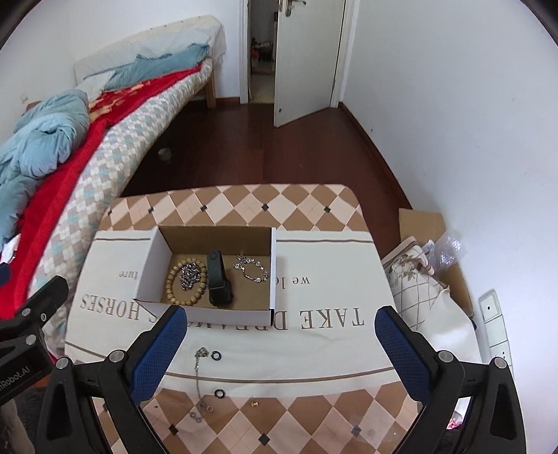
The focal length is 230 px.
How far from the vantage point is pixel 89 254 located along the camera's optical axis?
34.4 centimetres

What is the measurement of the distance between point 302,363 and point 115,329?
0.953 ft

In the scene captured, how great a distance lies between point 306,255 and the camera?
0.370 meters

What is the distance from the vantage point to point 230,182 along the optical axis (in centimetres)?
116.4

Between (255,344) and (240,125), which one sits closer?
(255,344)

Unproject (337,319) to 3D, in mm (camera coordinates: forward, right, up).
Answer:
(301, 85, -132)

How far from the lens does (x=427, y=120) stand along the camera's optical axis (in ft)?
2.616

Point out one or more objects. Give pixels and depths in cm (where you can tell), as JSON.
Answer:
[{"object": "small gold stud", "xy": [253, 403], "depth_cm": 22.1}, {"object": "white cardboard box", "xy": [153, 265], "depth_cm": 29.0}, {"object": "wooden bead bracelet", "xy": [170, 283]}, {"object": "silver link chain", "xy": [189, 276]}, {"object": "thin silver necklace", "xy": [197, 375]}, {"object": "crystal bracelet", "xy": [251, 272]}]

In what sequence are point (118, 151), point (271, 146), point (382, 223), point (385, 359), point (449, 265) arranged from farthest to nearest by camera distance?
point (271, 146), point (382, 223), point (449, 265), point (118, 151), point (385, 359)

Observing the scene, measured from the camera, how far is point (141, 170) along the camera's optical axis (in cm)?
124.8

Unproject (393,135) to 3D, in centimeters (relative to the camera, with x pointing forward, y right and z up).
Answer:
(113.6, 66.5, 55.0)

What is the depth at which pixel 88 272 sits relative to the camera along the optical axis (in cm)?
31.8

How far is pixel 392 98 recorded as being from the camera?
3.495 ft

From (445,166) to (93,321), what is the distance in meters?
1.183

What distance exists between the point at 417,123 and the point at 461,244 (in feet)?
2.081

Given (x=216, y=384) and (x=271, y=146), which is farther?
(x=271, y=146)

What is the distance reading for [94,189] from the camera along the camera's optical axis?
0.461m

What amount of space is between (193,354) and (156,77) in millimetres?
1712
